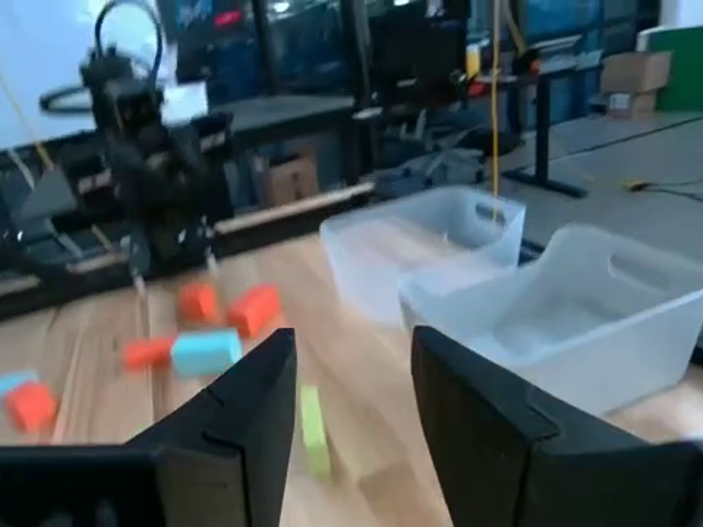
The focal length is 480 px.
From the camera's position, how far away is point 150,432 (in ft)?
0.199

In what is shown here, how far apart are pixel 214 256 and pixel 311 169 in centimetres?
302.9

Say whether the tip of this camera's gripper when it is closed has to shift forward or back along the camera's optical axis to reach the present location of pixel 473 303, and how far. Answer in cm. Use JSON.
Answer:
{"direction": "forward", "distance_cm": 33.2}

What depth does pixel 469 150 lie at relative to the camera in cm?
421.3

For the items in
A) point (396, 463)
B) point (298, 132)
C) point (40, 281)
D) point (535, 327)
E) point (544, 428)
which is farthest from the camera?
point (298, 132)

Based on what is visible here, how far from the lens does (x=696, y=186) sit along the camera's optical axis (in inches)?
120.66

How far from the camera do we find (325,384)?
0.424 m

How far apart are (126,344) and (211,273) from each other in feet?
0.609

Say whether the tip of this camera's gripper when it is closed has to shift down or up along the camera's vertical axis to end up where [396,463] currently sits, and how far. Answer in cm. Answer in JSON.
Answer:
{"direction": "down", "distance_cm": 12.2}

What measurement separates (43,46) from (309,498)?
10.854 ft

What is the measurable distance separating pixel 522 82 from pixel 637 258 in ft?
9.033

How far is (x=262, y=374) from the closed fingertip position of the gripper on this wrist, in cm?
3.5

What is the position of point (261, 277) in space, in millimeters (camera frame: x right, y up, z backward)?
(-125, -19, -648)

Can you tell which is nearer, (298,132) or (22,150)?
(298,132)

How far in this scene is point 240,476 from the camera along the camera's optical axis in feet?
0.187

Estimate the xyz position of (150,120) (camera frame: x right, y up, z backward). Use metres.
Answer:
(-0.228, 0.162, -0.519)

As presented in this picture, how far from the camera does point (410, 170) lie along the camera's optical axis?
4248 millimetres

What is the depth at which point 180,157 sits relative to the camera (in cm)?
52.2

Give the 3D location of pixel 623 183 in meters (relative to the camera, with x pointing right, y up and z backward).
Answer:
(1.803, 0.532, -3.292)

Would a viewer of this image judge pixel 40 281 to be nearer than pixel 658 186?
Yes

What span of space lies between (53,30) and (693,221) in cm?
376.2

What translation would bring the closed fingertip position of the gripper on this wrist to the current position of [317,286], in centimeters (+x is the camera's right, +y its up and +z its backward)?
(-4.6, -1.0, -49.2)

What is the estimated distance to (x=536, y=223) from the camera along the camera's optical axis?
2.989 meters

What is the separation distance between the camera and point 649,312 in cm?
31.6

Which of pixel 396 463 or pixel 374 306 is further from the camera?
pixel 374 306

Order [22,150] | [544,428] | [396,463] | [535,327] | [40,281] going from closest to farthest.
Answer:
[544,428] < [396,463] < [535,327] < [40,281] < [22,150]

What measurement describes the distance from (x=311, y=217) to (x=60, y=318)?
0.412 m
